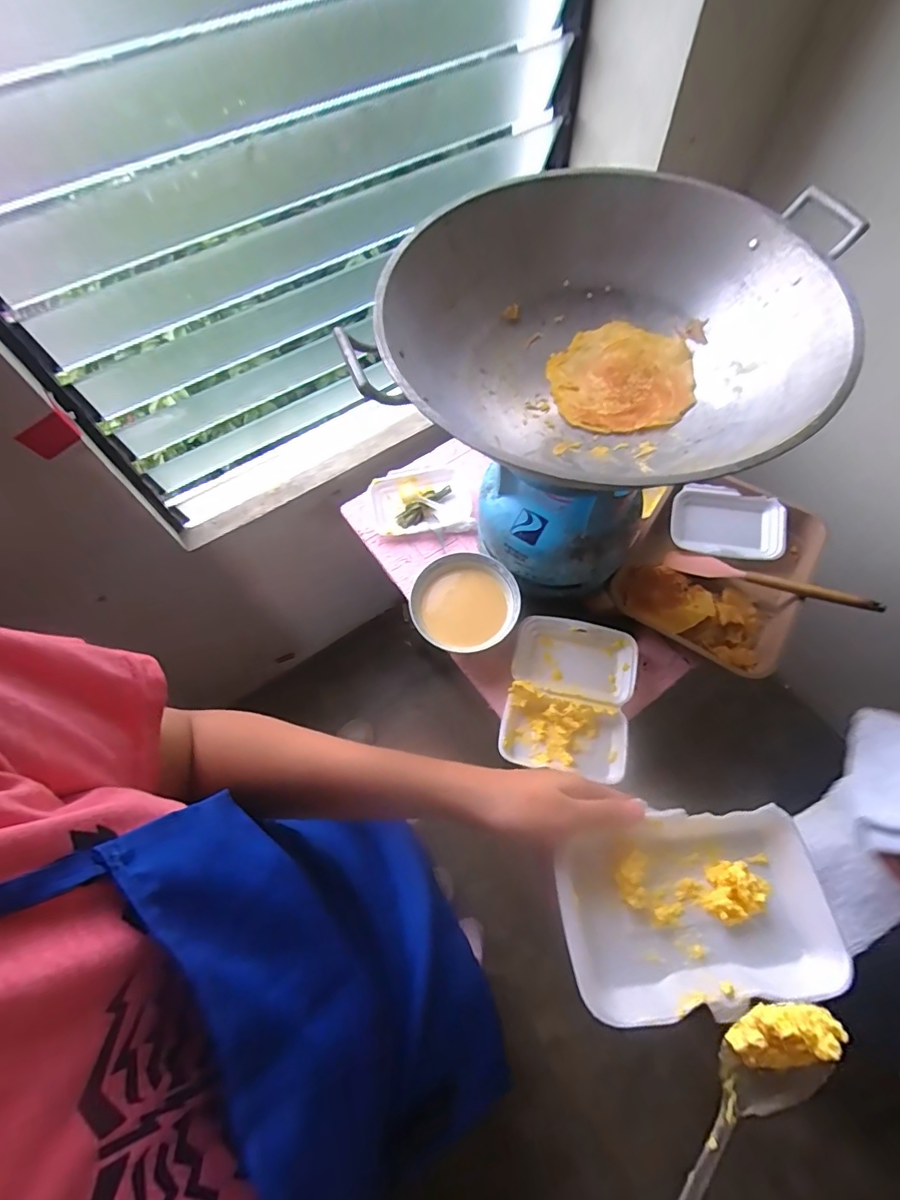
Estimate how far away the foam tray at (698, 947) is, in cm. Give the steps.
Endpoints: (564, 932), (824, 893)
True size ≈ 17.6 cm
Apparent size = sqrt((824 - 564)^2 + (932 - 893)^2) = 263 px
Focal length ≈ 500 px
Distance = focal length * true size / apparent size = 500 * 17.6 / 263 = 33.5 cm
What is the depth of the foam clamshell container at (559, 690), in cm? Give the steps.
Endpoints: (586, 622), (557, 769)
True size ≈ 22.8 cm
Apparent size = sqrt((586 - 557)^2 + (769 - 622)^2) = 150 px
Distance = focal length * true size / apparent size = 500 * 22.8 / 150 = 76.0 cm
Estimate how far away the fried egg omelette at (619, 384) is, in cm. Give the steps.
Endpoints: (545, 377), (694, 377)
True size ≈ 17.8 cm
Apparent size = 694 - 545 = 149 px
Distance = focal length * true size / apparent size = 500 * 17.8 / 149 = 59.7 cm
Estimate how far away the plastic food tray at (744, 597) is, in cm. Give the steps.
Endpoints: (640, 528), (798, 607)
True size ≈ 30.1 cm
Apparent size = sqrt((798 - 640)^2 + (607 - 528)^2) = 177 px
Distance = focal length * true size / apparent size = 500 * 30.1 / 177 = 85.0 cm
